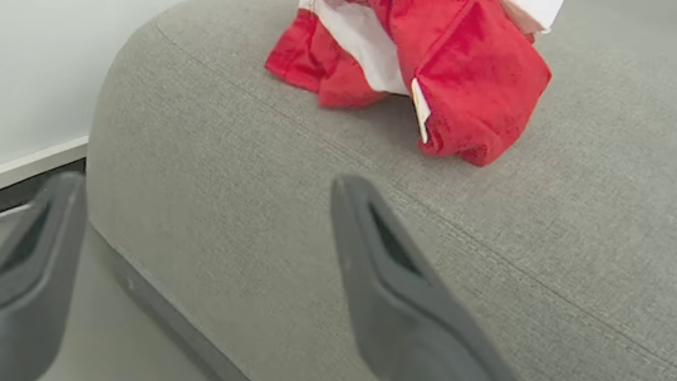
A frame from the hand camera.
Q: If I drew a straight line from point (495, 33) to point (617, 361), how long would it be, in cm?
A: 18 cm.
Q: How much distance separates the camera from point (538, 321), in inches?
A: 14 in.
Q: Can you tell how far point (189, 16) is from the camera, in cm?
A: 47 cm.
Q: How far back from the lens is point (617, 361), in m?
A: 0.34 m.
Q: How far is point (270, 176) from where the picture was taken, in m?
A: 0.40 m.
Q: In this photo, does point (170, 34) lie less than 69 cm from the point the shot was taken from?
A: Yes.
